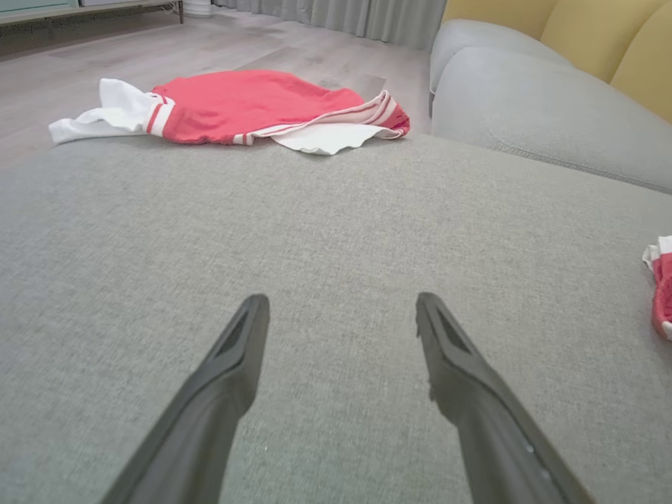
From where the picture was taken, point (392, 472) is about 6 inches away.
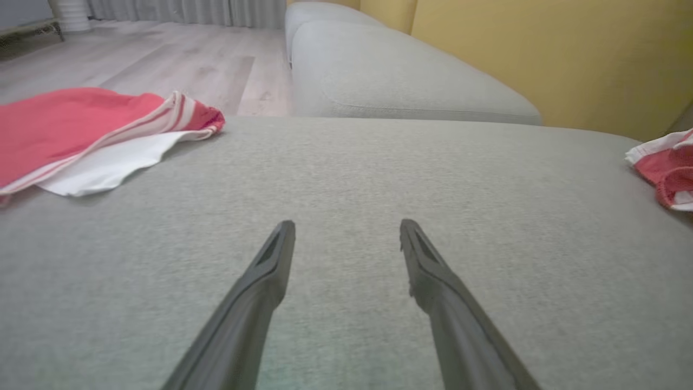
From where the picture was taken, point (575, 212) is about 9 inches away.
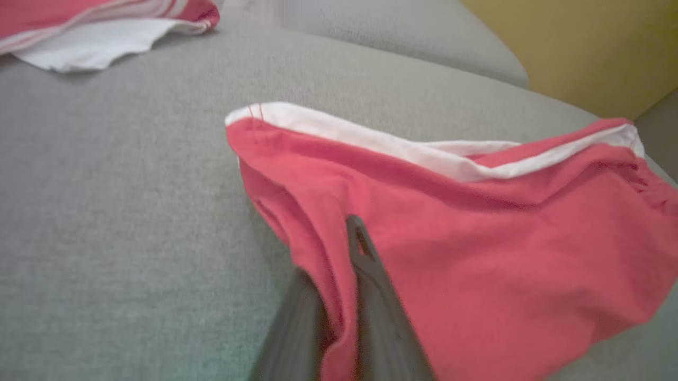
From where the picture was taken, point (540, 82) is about 25 inches away.
